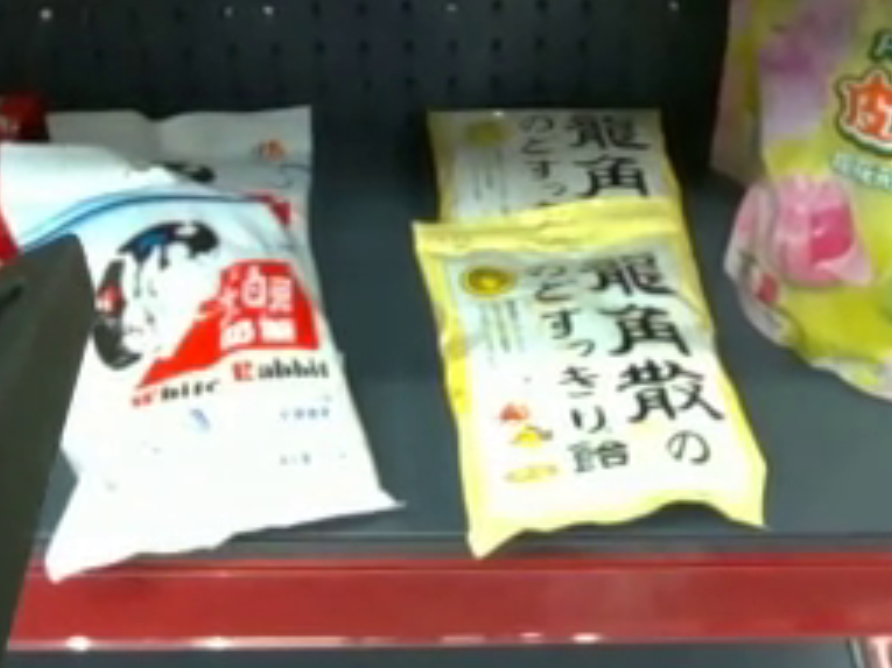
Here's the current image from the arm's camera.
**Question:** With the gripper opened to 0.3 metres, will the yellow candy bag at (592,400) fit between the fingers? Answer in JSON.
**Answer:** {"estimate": true}

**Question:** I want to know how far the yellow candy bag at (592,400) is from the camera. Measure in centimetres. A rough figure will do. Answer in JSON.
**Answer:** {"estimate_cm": 47}

